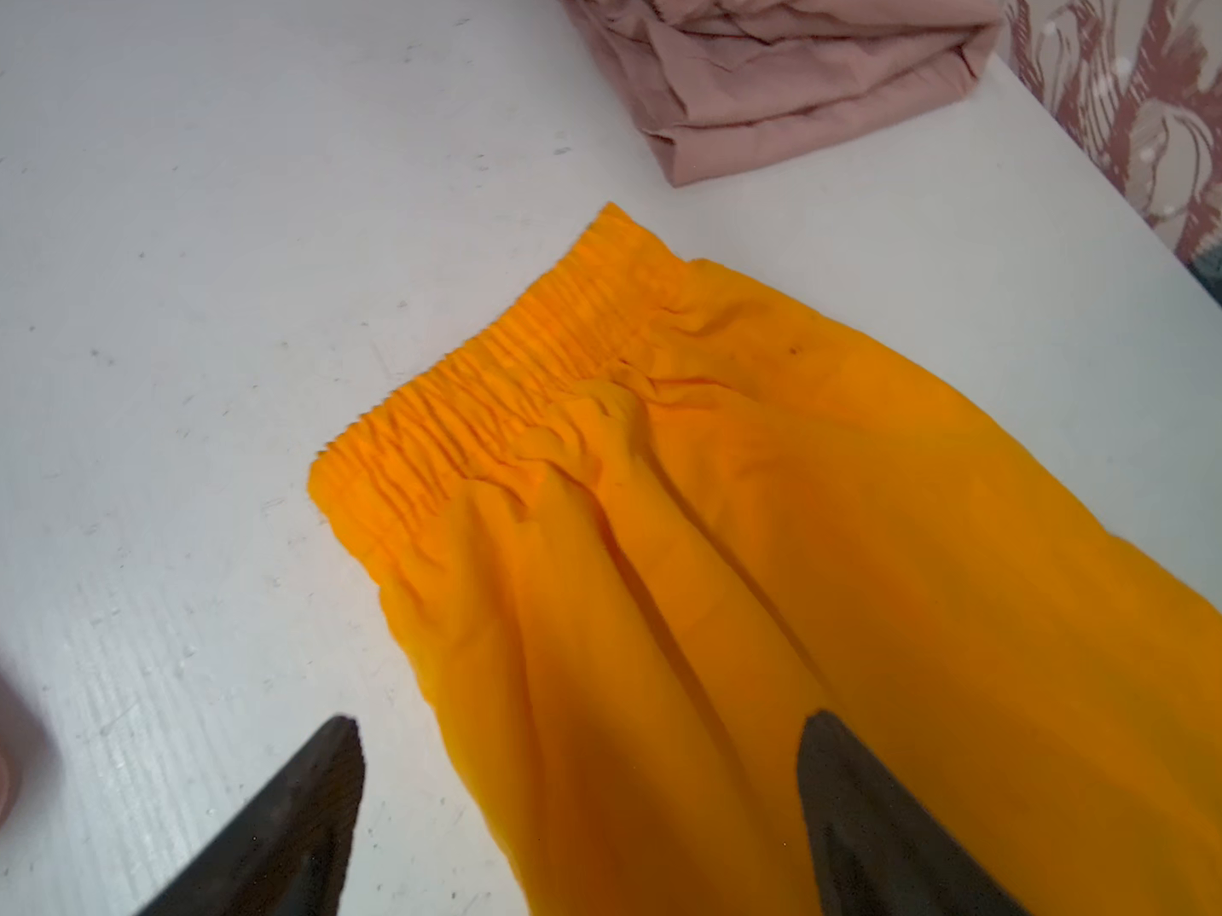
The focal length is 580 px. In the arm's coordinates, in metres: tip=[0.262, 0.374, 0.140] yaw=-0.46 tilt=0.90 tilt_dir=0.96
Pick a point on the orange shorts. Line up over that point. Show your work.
Orange shorts: at (876, 582)
Going straight down, the gripper lands at: (523, 715)
Offset right in the image ≈ 0.140 m
Offset up in the image ≈ 0.042 m
Image right, in the arm's axes = (cos(yaw), sin(yaw)) = (cos(-0.46), sin(-0.46)) = (0.896, -0.444)
Image up, in the arm's axes = (-sin(yaw), cos(yaw)) = (0.444, 0.896)
Move = offset right * image right + offset up * image up = 0.140 * (0.896, -0.444) + 0.042 * (0.444, 0.896) = (0.144, -0.025) m
Goal = tip + move = (0.262, 0.374) + (0.144, -0.025) = (0.406, 0.349) m
Distance to move = sqrt(0.144^2 + (-0.025)^2) = 0.146 m
Lined up before the move (within 0.02 m)? 0.146 >= 0.02, so no
